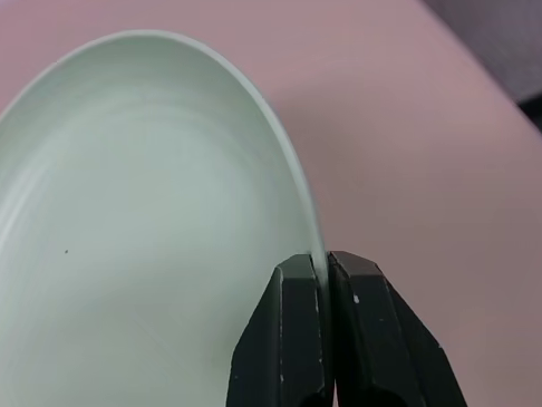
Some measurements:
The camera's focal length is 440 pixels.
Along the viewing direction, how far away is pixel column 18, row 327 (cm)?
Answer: About 17.3 cm from the camera.
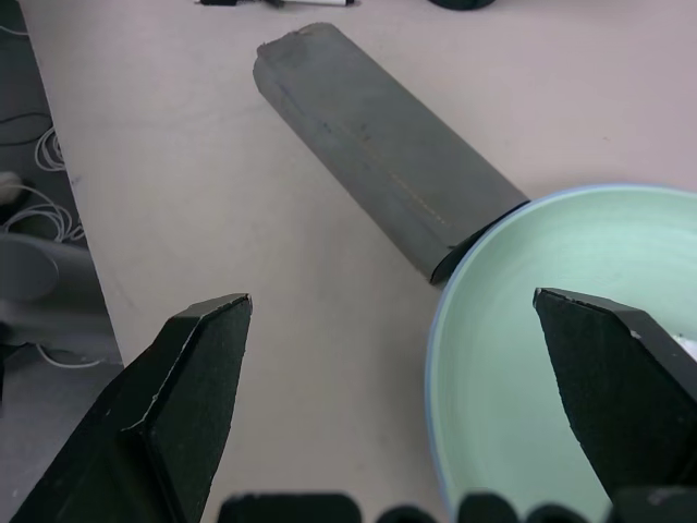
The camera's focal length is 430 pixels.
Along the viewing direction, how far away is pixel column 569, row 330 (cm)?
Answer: About 8.5 cm from the camera.
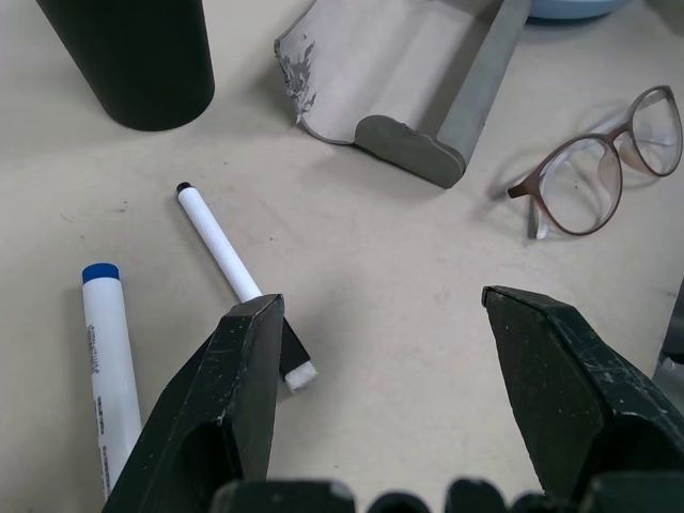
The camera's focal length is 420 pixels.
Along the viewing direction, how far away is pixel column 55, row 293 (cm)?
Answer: About 16.0 cm from the camera.
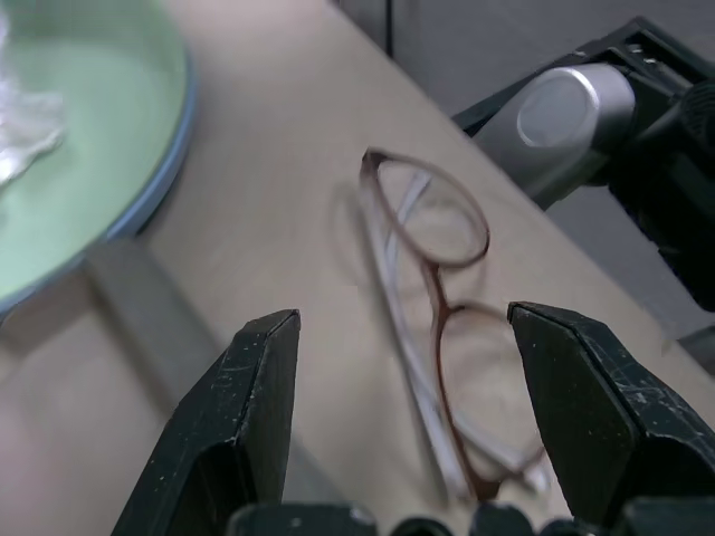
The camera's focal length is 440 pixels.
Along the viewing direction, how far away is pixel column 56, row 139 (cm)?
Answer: About 17.6 cm from the camera.
